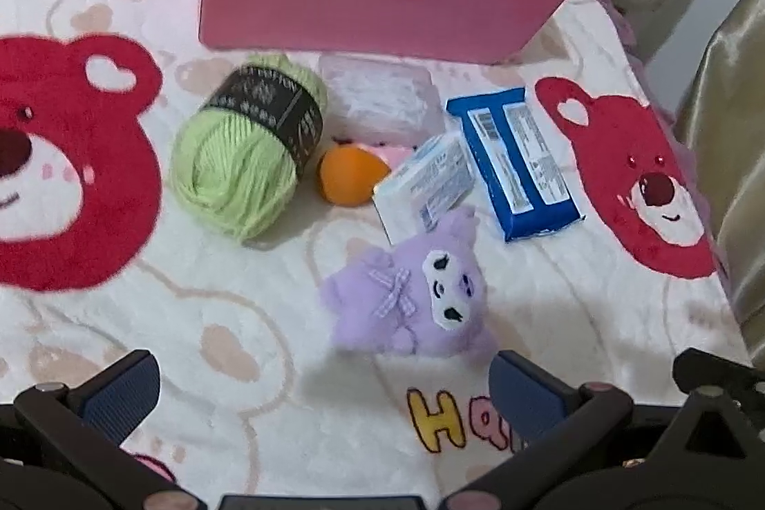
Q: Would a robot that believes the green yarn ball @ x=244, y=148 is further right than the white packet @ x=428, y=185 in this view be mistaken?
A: Yes
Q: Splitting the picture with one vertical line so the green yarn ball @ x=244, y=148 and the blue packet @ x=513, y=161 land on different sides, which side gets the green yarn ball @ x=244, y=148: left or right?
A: Left
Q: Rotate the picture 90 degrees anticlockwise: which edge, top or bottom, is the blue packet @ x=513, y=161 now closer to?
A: Top
